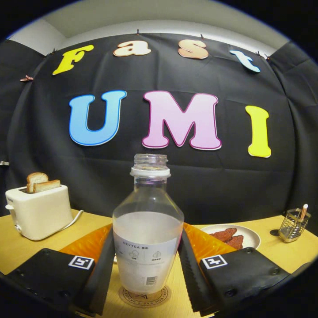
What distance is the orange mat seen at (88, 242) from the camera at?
87 millimeters

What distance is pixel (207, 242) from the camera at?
94 millimeters

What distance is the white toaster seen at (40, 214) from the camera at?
264 millimeters

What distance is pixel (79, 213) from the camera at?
469 millimeters

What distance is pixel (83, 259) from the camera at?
59 millimeters

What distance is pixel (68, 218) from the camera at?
385 millimeters

